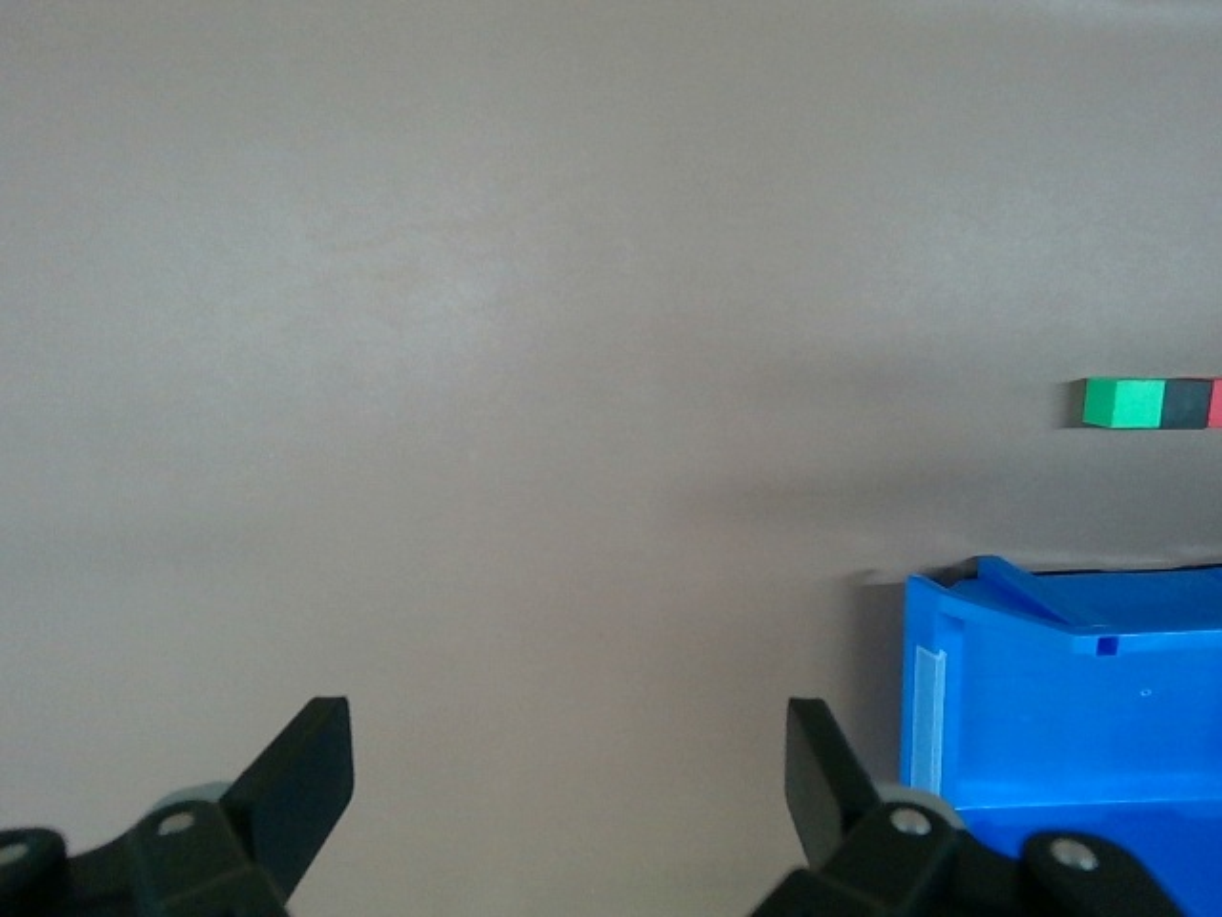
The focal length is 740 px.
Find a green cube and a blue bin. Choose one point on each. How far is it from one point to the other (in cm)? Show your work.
Green cube: pixel (1117, 402), depth ~ 53.1 cm
Blue bin: pixel (1062, 692), depth ~ 59.7 cm
Gap across the image ~ 23.1 cm
Depth gap = 59.7 - 53.1 = 6.6 cm
Total distance = sqrt(gap across the image**2 + depth gap**2) = sqrt(23.1**2 + 6.6**2) = 24.0 cm
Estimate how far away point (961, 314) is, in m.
0.552
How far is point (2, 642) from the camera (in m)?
0.612
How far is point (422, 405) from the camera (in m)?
0.572
